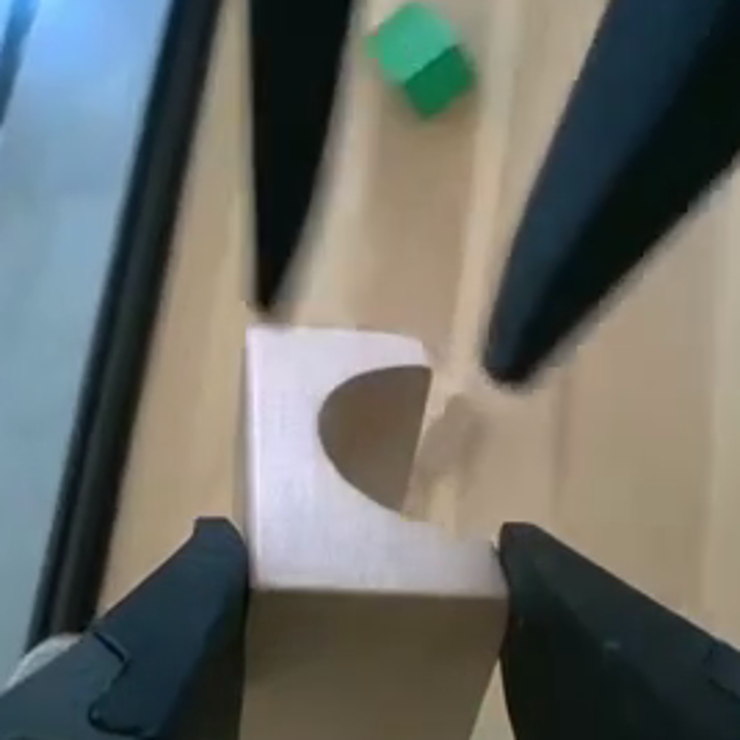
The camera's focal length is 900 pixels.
Suppose a person claims the green block at (x=415, y=59) is farther from the lens than the pale wood block at (x=346, y=550). Is that person wrong or right? -> Right
Assuming identical actual sizes, which would cover more pixels: the pale wood block at (x=346, y=550) or the green block at (x=415, y=59)? -> The pale wood block
